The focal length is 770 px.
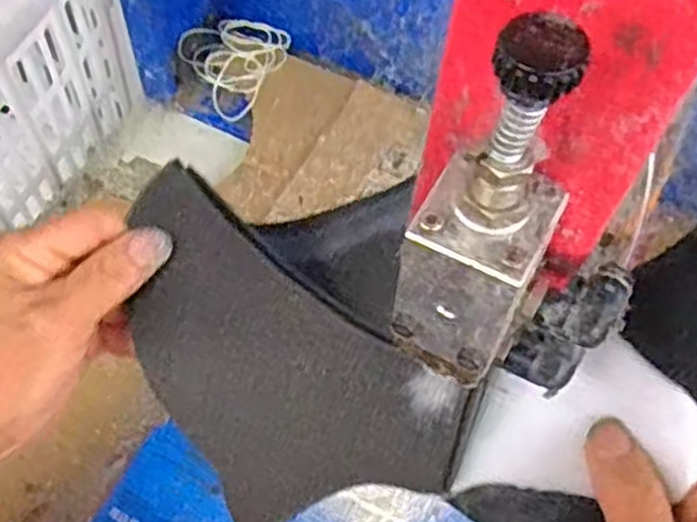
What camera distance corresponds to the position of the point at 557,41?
162 mm

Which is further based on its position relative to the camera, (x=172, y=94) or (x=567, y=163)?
(x=172, y=94)

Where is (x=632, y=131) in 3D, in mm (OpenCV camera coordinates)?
(69, -31, 194)

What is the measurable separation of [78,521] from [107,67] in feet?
1.24

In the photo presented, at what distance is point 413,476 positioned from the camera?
1.035 feet

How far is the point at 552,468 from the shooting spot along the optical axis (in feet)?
1.02

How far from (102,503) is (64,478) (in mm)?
32

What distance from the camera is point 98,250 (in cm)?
33.8

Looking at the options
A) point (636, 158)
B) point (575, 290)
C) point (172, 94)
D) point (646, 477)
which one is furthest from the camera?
point (172, 94)

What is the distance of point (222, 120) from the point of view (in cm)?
64.1

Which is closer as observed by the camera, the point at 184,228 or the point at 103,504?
the point at 184,228

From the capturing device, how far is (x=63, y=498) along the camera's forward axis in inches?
18.52

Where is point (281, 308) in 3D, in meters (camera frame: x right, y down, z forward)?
(-0.029, 0.021, 0.331)

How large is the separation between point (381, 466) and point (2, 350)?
0.16 meters

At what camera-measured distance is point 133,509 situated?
0.47 metres

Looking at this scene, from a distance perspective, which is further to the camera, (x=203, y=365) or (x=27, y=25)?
(x=27, y=25)

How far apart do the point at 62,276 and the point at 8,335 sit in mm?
37

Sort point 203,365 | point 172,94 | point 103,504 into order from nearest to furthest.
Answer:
1. point 203,365
2. point 103,504
3. point 172,94

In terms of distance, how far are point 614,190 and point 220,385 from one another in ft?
0.62

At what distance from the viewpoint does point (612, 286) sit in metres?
0.23

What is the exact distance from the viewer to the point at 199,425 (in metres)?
0.33

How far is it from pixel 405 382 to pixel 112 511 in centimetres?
24.6

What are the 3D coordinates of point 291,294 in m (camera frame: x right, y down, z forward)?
(-0.025, 0.015, 0.331)
